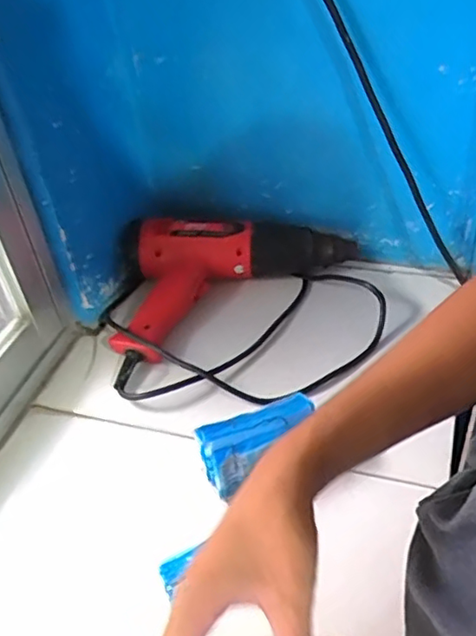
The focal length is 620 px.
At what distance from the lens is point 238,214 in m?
0.763

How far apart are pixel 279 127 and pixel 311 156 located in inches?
1.89

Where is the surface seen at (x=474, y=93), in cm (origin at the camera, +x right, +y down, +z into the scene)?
(22.7, -21.5, 59.0)

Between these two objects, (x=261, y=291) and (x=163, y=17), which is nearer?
(x=163, y=17)

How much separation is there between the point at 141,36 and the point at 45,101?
0.147 meters

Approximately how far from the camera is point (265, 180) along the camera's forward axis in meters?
0.734

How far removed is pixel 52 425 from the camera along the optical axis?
615mm

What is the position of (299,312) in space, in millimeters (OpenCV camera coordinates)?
(70, -6, 701)

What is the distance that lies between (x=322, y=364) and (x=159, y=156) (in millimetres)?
315

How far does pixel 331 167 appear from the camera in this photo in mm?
702

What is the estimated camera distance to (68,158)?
62.0 cm

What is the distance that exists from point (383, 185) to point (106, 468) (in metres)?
0.425

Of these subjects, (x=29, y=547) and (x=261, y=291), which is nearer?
(x=29, y=547)

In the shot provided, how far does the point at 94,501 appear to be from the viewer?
575mm

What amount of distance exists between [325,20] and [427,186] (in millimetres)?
200

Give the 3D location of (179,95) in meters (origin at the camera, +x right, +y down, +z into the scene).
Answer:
(-0.067, -0.253, 0.713)

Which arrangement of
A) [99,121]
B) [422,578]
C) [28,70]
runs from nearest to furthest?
1. [422,578]
2. [28,70]
3. [99,121]

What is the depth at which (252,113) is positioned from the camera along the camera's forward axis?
0.696m

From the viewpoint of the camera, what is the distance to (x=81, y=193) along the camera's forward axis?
66.1 cm

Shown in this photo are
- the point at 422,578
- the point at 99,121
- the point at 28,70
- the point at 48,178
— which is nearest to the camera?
the point at 422,578

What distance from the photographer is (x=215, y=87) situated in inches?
27.42

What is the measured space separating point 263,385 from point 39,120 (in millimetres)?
328

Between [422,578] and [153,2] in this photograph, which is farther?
[153,2]
